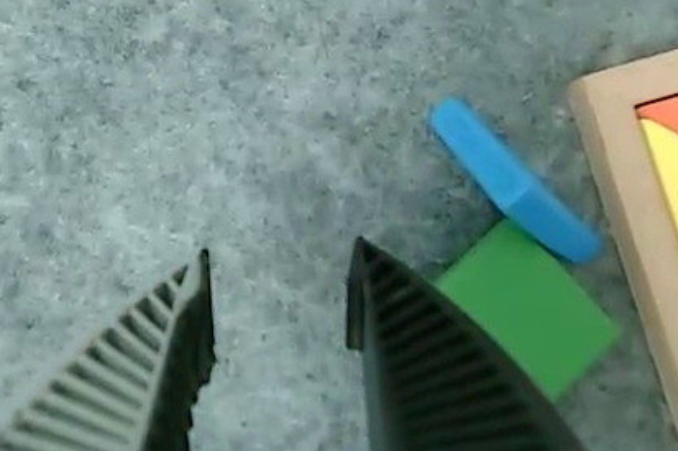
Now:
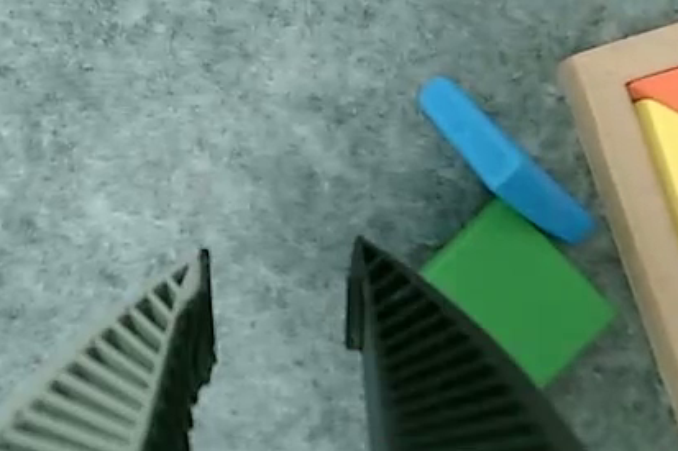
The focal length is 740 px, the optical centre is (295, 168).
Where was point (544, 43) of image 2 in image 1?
[553, 67]
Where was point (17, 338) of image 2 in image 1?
[32, 346]
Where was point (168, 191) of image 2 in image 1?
[183, 204]
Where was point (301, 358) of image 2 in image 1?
[311, 371]
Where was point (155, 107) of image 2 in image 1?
[172, 122]
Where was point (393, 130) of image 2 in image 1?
[404, 149]
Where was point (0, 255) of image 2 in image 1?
[18, 264]
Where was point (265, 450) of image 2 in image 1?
out of view
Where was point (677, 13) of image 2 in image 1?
out of view
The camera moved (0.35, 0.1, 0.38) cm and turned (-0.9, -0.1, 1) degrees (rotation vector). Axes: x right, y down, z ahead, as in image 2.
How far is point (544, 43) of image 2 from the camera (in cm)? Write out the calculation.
In image 1: (553, 67)
Lens distortion: small
Without the rotation = (553, 67) rotated by (0.9, 0.1, -1) degrees = (553, 51)
Parallax in x = 553 - 544 = 9 px, too small to triangulate
Depth ~ 17.6 cm
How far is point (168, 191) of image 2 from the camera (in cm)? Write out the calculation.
In image 1: (183, 204)
Lens distortion: small
Without the rotation = (183, 204) rotated by (0.9, 0.1, -1) degrees = (185, 194)
Parallax in x = 185 - 168 = 17 px
Pixels from centre = 185 - 295 = -110 px
Depth = (focal length * move right - pixels from centre * move ahead) / parallax = (740 * 0.35 - (-110) * 0.38) / 17 = (259 - (-41.8)) / 17 = 300.8 / 17 = 17.7 cm
